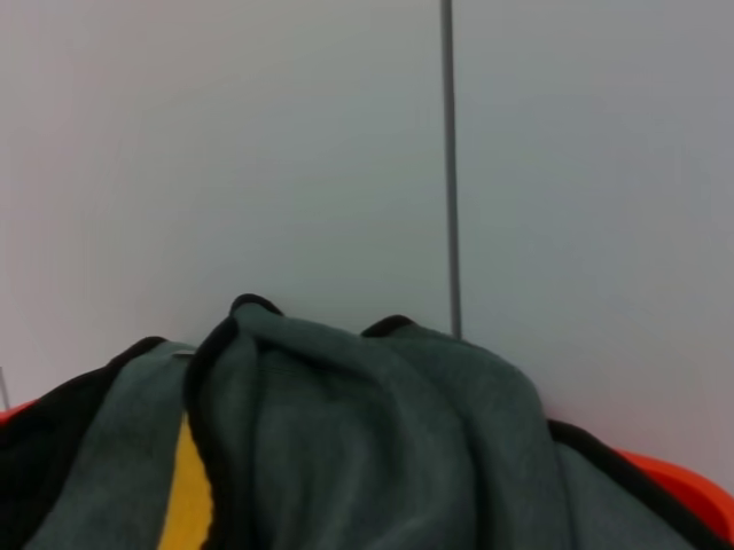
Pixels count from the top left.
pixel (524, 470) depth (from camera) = 23.2 centimeters
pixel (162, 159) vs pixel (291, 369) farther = pixel (162, 159)
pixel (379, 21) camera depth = 28.8 centimeters
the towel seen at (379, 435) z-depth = 25.3 centimeters
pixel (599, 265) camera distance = 27.6 centimeters
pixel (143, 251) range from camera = 36.3 centimeters
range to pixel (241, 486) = 24.3 centimeters
